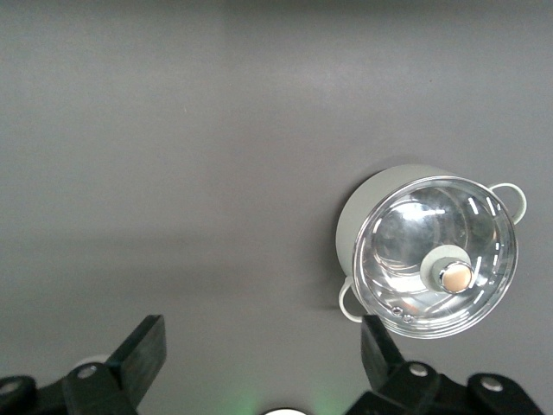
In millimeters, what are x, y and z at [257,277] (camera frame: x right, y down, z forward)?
(-40, 126, 612)

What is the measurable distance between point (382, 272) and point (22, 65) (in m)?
0.67

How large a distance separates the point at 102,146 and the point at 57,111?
0.284 ft

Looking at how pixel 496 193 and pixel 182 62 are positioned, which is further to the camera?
pixel 496 193

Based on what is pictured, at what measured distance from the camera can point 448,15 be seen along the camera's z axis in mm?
521

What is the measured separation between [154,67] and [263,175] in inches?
9.58

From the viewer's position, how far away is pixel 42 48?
51.2 cm

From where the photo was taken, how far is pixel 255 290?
2.025 feet

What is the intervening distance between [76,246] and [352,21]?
0.60 meters

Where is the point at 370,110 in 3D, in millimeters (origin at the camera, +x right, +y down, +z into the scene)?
(151, -163, 551)

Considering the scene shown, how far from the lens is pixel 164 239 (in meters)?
0.59

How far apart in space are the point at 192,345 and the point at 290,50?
55.6 centimetres

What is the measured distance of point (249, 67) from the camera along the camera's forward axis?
0.53m

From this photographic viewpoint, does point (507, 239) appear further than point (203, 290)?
No

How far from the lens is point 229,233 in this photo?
59.1 cm

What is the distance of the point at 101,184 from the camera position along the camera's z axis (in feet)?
1.85

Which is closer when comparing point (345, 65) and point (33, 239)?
point (345, 65)

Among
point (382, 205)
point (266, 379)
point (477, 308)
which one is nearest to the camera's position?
point (382, 205)

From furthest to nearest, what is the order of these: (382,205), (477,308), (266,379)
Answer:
(266,379) > (477,308) > (382,205)

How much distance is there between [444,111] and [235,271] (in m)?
0.45

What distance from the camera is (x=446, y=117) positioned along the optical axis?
557mm

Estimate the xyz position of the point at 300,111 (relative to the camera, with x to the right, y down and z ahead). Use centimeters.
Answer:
(3.5, -15.8, 54.8)

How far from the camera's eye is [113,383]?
10.5cm
